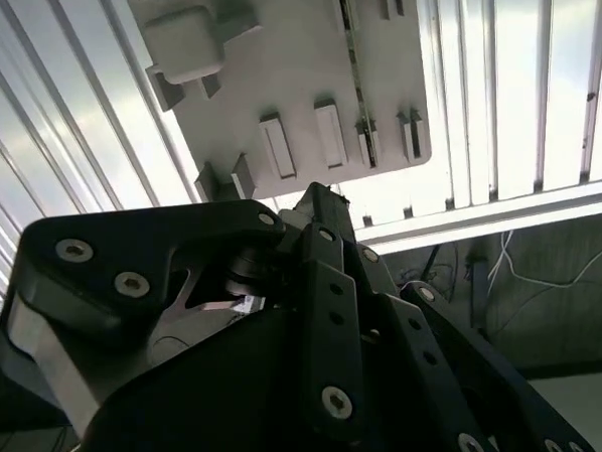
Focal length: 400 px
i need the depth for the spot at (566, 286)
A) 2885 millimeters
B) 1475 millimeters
B
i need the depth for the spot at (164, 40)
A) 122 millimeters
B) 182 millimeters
B
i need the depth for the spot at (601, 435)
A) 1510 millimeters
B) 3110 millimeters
A
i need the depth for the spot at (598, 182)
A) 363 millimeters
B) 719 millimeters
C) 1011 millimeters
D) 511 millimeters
A
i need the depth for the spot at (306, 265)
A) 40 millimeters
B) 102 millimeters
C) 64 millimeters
B
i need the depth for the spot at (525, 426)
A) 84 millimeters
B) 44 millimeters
A
